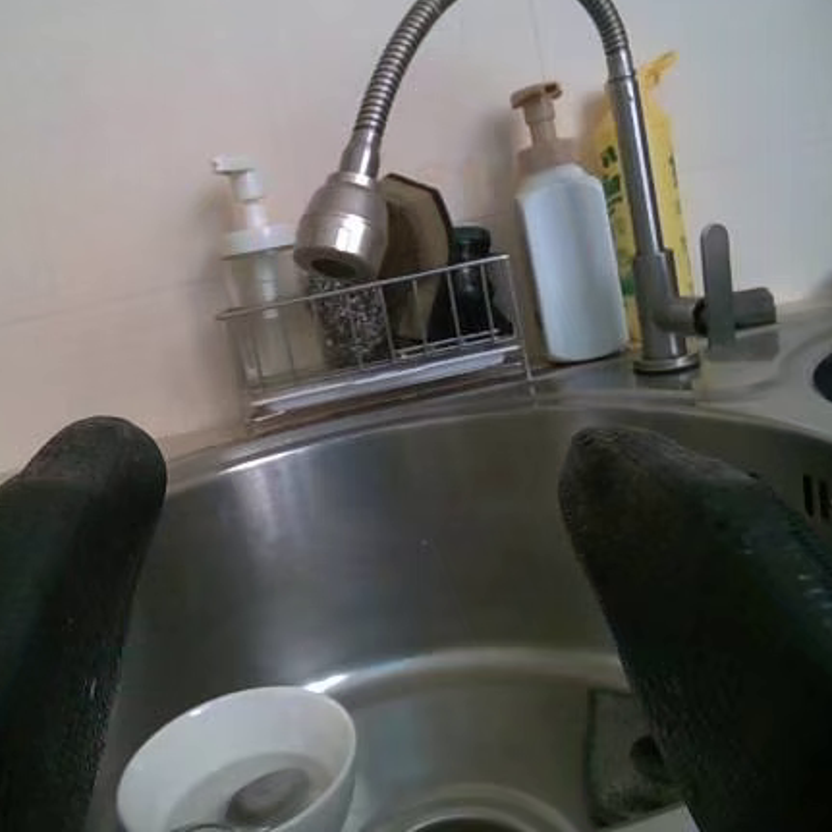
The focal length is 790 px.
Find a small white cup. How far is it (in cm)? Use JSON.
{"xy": [182, 778], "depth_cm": 40.6}
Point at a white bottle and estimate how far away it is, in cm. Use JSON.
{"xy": [560, 199], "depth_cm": 52.4}
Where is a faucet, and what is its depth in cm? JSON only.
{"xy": [340, 232], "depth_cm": 33.9}
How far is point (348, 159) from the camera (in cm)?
36.4
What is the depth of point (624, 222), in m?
0.527
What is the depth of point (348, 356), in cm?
54.8
